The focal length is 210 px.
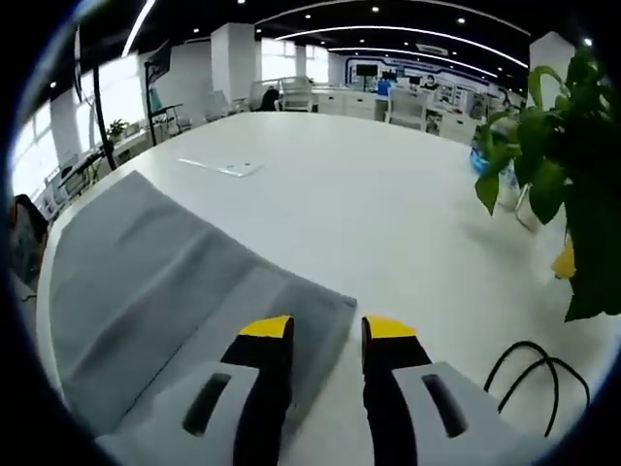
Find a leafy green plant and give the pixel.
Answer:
(572, 184)

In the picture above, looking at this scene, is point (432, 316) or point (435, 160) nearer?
point (432, 316)

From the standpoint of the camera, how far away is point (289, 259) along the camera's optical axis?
18.6cm

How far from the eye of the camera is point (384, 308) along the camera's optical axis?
147 millimetres

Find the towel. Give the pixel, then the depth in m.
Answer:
(155, 291), 0.147 m

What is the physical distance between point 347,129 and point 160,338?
24.99 inches

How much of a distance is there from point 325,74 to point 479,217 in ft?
24.359

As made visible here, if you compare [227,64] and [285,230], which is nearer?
[285,230]

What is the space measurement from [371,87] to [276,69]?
8.869ft

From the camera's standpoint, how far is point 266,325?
91mm

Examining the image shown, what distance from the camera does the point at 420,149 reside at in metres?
0.457

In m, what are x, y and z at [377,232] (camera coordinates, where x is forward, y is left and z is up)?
(0.215, -0.061, -0.004)

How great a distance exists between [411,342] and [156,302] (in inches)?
8.09

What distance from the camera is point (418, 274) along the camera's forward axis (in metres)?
0.171

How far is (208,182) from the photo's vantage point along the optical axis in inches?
12.33

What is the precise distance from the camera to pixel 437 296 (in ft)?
0.496

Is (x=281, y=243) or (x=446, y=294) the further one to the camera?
(x=281, y=243)

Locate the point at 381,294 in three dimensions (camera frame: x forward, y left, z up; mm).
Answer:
(157, -50, -54)

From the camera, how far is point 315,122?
64.3cm
